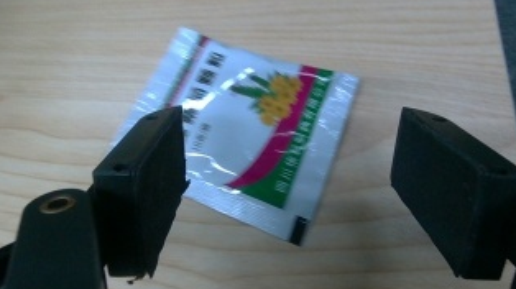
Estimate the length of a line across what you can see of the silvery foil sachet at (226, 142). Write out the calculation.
Actual size ~ 6.5 cm
Endpoints: (206, 204), (257, 55)
Apparent size = sqrt((257 - 206)**2 + (204 - 55)**2) = 157 px
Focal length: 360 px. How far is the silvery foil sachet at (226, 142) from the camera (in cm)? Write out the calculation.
Distance = focal length * actual size / apparent size = 360 * 6.5 / 157 = 14.9 cm
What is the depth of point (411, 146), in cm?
9.1
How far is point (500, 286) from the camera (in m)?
0.11
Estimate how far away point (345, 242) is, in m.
0.12
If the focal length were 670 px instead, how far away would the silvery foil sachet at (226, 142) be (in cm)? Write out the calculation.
Distance = focal length * actual size / apparent size = 670 * 6.5 / 157 = 27.7 cm
